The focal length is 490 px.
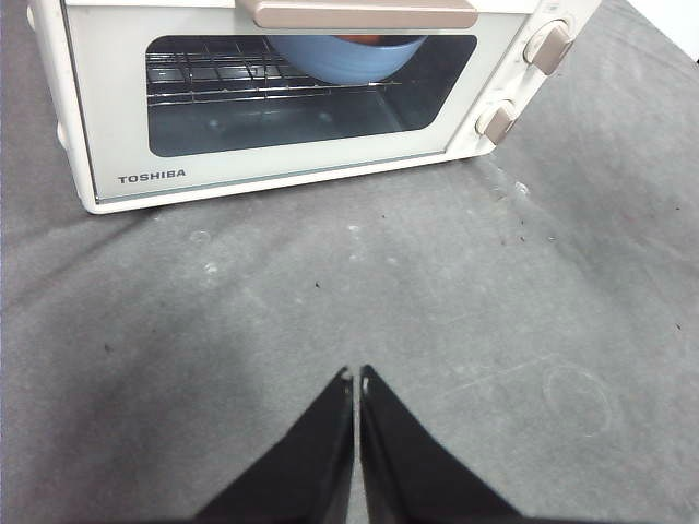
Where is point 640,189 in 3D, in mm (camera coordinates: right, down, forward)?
(334, -87, 590)

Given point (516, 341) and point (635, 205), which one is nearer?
point (516, 341)

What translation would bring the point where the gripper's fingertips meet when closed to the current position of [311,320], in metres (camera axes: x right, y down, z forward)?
(-0.035, 0.012, 0.237)

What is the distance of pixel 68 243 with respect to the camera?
0.339m

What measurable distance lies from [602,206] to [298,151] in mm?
358

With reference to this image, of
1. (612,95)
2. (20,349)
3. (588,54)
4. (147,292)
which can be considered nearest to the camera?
(20,349)

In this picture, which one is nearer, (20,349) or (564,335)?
(20,349)

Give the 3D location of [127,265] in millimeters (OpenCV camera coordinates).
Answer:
(-159, 2, 343)

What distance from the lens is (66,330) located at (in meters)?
0.306

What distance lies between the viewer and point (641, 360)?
17.02 inches

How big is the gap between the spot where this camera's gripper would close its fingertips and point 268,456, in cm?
4.3

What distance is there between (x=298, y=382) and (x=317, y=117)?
0.828ft

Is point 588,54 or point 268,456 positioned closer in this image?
point 268,456

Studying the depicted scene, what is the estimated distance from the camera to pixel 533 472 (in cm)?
34.4

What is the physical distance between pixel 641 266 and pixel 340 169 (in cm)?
32.8

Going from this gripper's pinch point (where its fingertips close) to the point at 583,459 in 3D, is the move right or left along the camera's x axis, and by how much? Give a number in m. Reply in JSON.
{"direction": "right", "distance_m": 0.162}

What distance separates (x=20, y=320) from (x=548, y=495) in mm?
357

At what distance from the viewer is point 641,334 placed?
0.451m

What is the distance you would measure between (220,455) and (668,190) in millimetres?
592

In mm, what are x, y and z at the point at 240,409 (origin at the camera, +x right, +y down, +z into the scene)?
(-73, 92, 310)

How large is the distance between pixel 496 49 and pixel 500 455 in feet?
0.958

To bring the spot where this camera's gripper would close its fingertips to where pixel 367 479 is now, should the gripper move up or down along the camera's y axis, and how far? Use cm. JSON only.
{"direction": "down", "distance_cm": 3.5}

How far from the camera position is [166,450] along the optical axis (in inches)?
11.22

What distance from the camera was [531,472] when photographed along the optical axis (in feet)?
1.127

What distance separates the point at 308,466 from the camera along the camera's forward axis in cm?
7.9

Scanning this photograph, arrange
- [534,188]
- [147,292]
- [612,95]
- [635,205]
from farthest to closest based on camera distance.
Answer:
[612,95] > [635,205] > [534,188] > [147,292]

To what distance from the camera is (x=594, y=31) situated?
820mm
